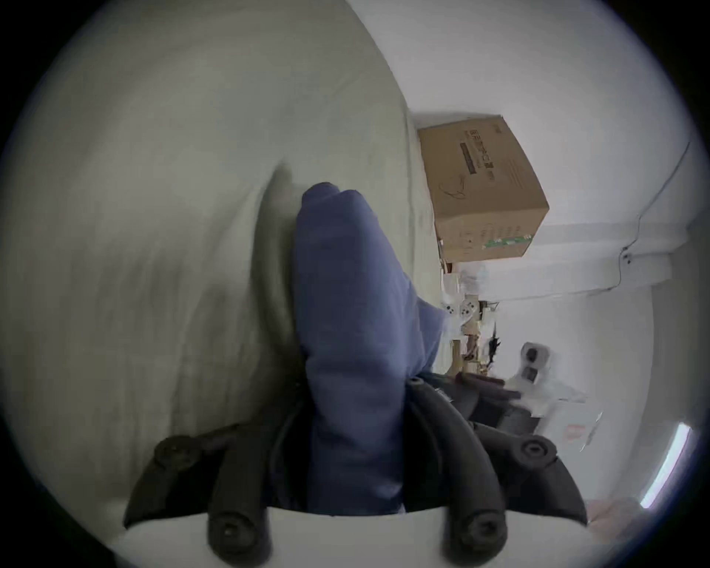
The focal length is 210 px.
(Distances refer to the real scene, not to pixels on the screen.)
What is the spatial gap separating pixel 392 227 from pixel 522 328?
119.65 inches

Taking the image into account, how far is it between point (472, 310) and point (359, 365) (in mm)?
875

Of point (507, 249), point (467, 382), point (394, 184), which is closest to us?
point (467, 382)

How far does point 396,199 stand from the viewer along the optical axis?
24.9 centimetres

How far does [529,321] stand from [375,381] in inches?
125.73

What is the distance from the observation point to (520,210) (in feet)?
1.944

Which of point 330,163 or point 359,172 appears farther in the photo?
point 359,172

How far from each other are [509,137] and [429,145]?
1.350 feet

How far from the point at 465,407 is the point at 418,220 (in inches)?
13.03

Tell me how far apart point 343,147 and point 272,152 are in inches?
3.08

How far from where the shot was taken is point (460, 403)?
0.131 meters

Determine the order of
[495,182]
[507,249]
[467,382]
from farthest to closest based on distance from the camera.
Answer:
1. [507,249]
2. [495,182]
3. [467,382]

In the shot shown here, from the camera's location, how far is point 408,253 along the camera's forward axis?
27.8 cm

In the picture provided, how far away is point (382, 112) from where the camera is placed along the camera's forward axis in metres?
0.256

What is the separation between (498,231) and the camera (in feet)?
2.484

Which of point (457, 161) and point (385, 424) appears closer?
point (385, 424)

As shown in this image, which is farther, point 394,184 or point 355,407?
point 394,184

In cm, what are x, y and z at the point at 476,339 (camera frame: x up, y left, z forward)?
(-45.3, -101.0, 153.2)

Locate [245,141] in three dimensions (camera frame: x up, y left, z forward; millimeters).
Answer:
(59, 45, 65)

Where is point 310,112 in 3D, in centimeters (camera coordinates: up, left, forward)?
(10.8, 2.8, 10.1)

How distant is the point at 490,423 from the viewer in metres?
0.113

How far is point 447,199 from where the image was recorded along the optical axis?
743mm

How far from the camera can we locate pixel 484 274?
1.232 m
